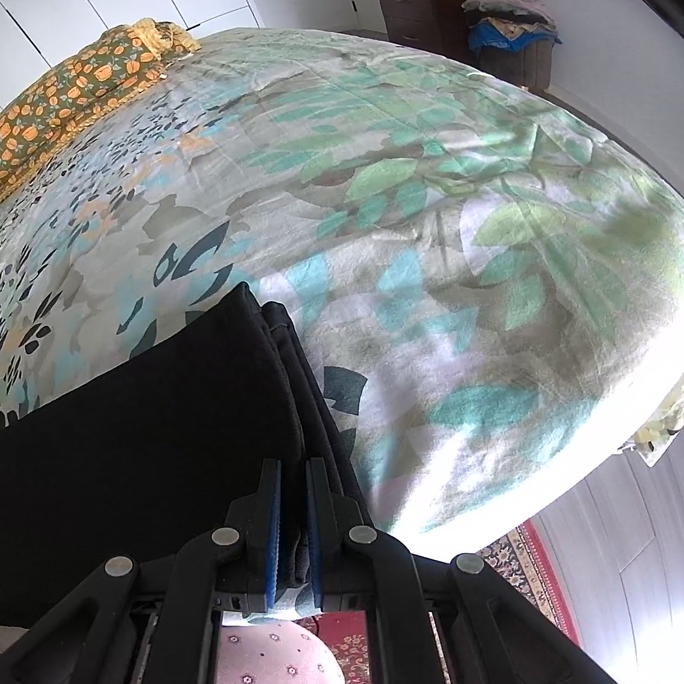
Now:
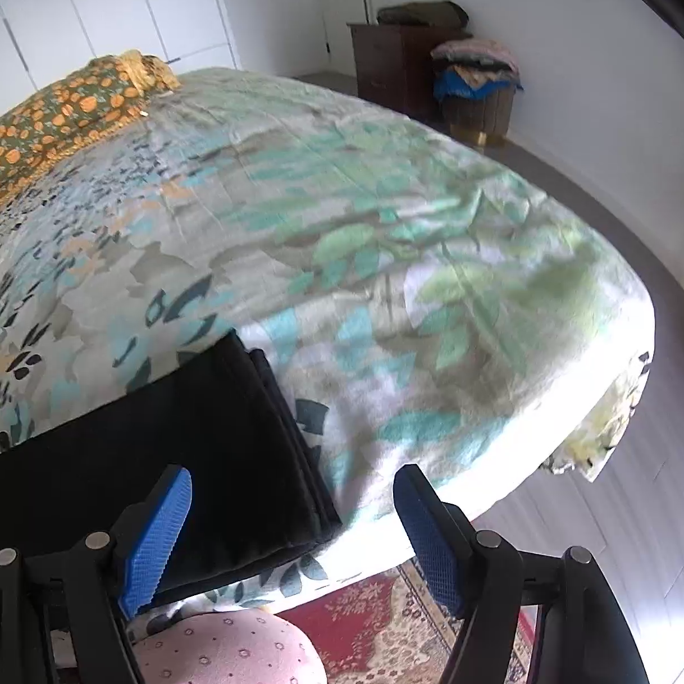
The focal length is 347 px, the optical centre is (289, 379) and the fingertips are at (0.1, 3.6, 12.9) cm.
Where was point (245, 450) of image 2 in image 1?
[253, 432]
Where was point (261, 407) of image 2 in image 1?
[270, 375]
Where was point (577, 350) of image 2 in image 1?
[668, 314]
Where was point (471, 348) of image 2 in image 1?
[547, 303]
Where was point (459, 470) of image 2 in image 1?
[534, 469]
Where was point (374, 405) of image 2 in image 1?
[427, 376]
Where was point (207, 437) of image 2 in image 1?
[209, 413]
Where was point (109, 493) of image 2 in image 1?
[115, 471]
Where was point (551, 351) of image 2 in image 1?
[641, 314]
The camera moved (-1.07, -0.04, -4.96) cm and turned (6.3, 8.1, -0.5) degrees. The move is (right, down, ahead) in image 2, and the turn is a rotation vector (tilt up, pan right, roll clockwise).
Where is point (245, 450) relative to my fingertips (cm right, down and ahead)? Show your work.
Same point in image 1: (253, 432)
Lens distortion: small
Corrected for the turn = (253, 432) rotated by (-6.3, -8.1, 0.5) degrees = (200, 473)
Shift in x = 200 − 245 = -45 px
Pixels from centre = 200 − 289 = -89 px
Depth = (focal length × move right − pixels from centre × move ahead) ÷ shift = (347 × (-1.07) − (-89) × (-4.96)) ÷ (-45) = (-371.29 − 441.44) ÷ (-45) = -812.73 ÷ (-45) = 18.1 cm
Right of the camera = (x − centre x) × depth ÷ focal length = (245 − 289) × 18.1 ÷ 347 = -2.3 cm
Down from the camera = (y − centre y) × depth ÷ focal length = (450 − 379) × 18.1 ÷ 347 = 3.7 cm
From the fingertips = (right, down, depth) − fingertips = (-2.3, 3.7, 18.1) − (0.1, 3.6, 12.9) = (-2.4, 0.1, 5.2) cm
Between the fingers? no
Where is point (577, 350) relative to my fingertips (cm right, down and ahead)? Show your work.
Same point in image 1: (668, 314)
Lens distortion: too large to triangulate
Depth by eye ≈ 17.0 cm
Right of the camera ≈ 19.1 cm
Down from the camera ≈ -2.0 cm
From the fingertips = (right, down, depth) − fingertips = (19.1, -2.0, 17.0) − (0.1, 3.6, 12.9) = (19.0, -5.6, 4.1) cm
Between the fingers? no
